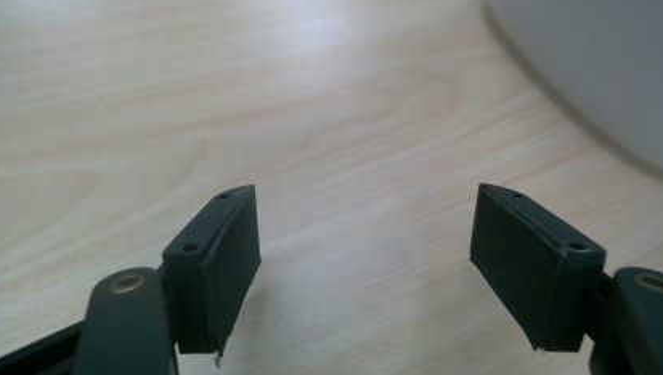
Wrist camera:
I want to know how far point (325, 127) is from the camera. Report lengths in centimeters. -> roughly 15.4 centimeters
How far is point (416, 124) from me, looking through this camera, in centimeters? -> roughly 15.9 centimeters
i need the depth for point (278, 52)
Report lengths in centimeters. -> roughly 17.5 centimeters
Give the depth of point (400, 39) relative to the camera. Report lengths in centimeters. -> roughly 18.9 centimeters
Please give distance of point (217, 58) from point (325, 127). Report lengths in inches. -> roughly 2.6 inches
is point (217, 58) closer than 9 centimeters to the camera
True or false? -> false
